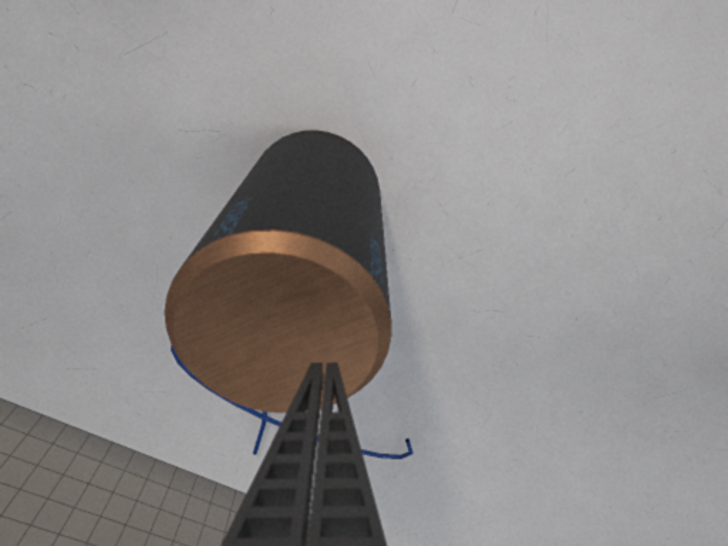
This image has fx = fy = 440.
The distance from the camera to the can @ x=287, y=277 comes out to 11.6 cm.
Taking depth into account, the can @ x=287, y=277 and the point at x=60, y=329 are 23.7 cm apart.
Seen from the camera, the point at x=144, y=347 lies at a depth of 28.5 cm.
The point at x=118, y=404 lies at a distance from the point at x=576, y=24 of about 35.2 cm.
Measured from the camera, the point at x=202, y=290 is 11.8 cm away.
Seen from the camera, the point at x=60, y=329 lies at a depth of 27.8 cm.
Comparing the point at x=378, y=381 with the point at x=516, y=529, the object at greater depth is the point at x=516, y=529.
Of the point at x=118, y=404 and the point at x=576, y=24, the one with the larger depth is the point at x=118, y=404.
